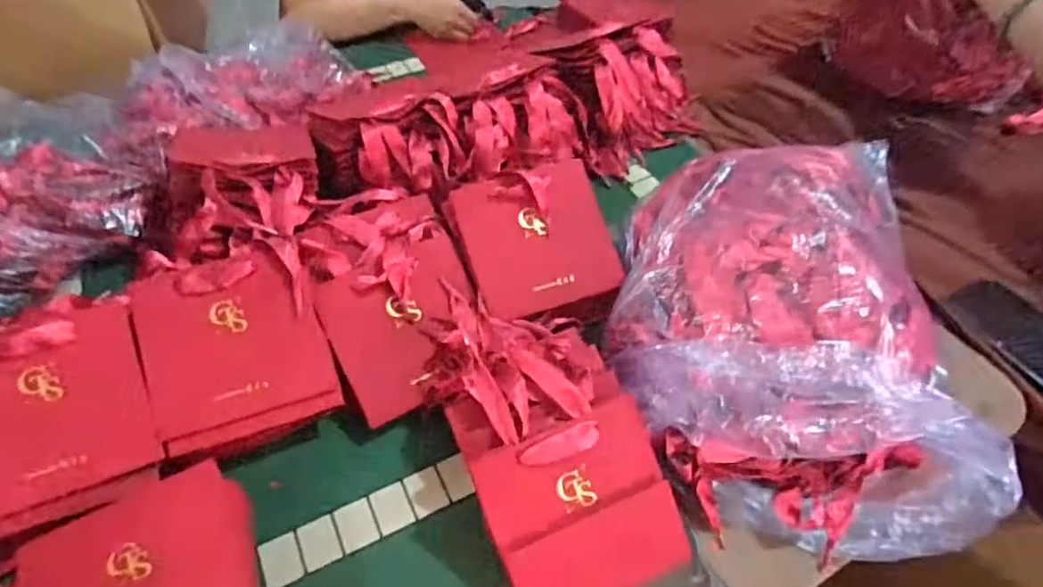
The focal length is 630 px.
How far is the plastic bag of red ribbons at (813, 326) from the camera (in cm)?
57.2
